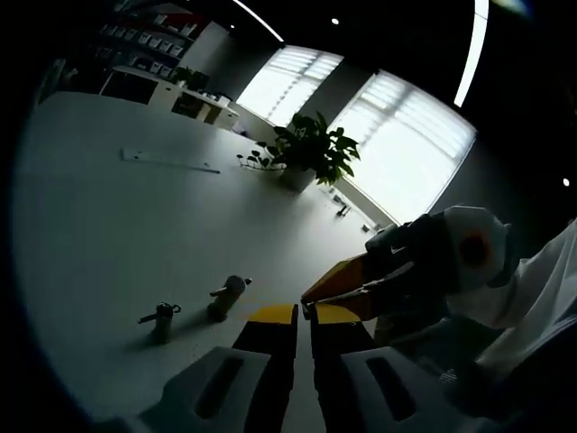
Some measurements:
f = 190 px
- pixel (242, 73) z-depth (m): 3.42
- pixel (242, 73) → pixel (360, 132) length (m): 3.36
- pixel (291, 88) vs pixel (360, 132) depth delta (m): 0.53
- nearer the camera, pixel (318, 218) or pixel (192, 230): pixel (192, 230)
